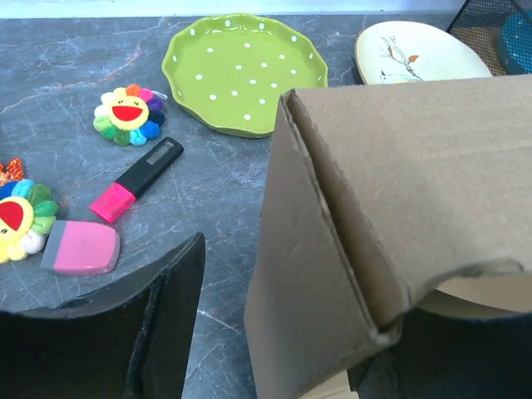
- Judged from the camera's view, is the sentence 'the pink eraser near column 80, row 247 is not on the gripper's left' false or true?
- false
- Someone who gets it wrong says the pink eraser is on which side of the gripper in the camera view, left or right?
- right
